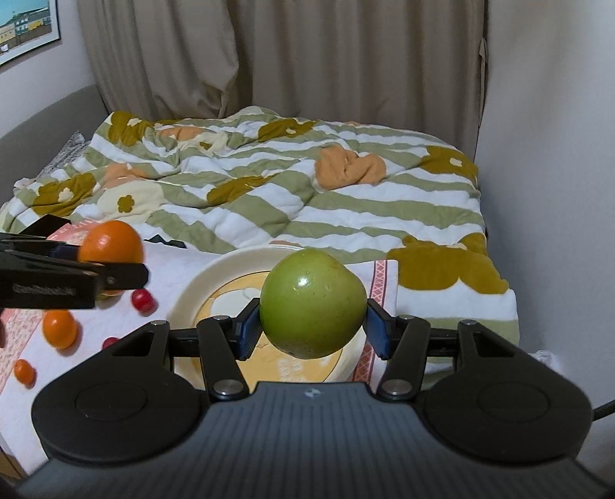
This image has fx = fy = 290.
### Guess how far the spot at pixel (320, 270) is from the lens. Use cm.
12.3

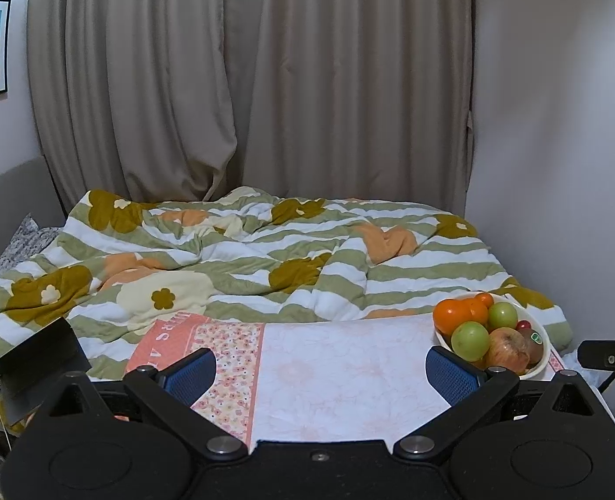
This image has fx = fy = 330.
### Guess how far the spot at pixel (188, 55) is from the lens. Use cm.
114.1

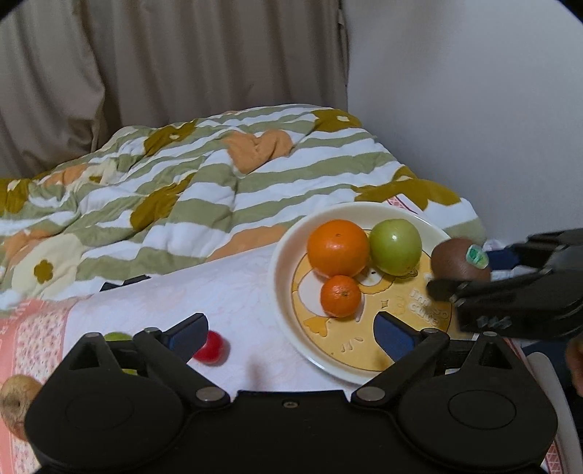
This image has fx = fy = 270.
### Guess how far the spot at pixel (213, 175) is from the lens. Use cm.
65.7

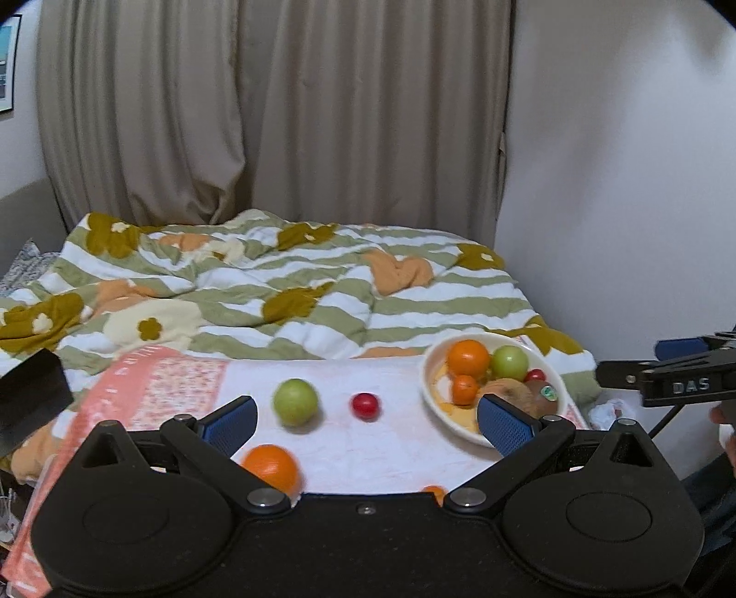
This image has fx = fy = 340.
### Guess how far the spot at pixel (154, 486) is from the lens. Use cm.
5.7

